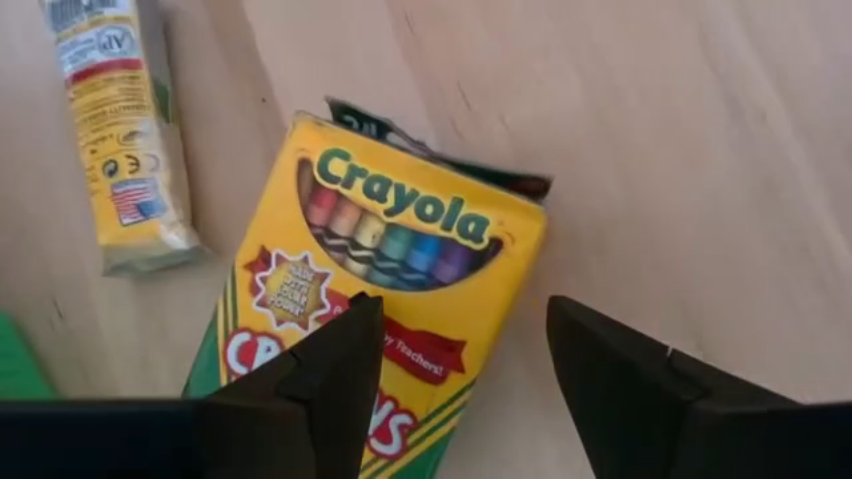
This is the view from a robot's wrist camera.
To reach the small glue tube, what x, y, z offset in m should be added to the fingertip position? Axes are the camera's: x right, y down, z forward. (-0.105, -0.055, 0.022)
